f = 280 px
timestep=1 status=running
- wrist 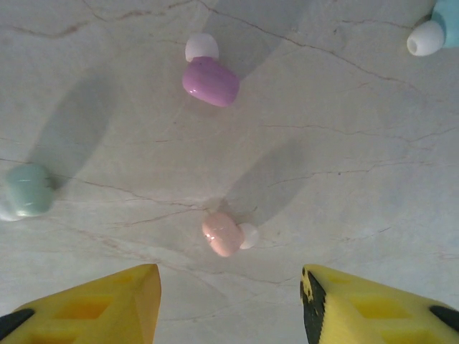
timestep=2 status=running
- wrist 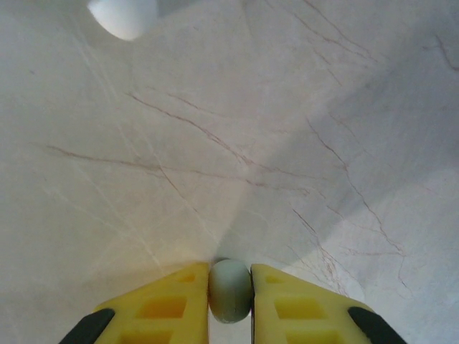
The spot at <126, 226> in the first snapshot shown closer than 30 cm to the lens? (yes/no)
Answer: Yes
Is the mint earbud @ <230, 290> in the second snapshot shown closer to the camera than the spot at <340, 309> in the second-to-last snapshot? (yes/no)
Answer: No
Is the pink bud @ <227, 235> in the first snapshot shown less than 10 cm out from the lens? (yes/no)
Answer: No
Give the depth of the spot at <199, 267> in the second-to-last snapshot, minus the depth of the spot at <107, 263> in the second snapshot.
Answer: 6.4 cm
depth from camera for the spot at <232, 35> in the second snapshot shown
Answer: Approximately 6.8 cm
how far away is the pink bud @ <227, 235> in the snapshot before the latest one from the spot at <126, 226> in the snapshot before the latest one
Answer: Approximately 4.7 cm
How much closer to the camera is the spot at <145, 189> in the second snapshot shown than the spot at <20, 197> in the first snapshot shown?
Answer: 3.1 cm
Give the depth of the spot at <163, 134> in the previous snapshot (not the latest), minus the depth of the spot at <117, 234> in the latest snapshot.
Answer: 4.0 cm
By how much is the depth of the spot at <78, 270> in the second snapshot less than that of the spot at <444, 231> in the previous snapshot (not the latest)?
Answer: 8.0 cm
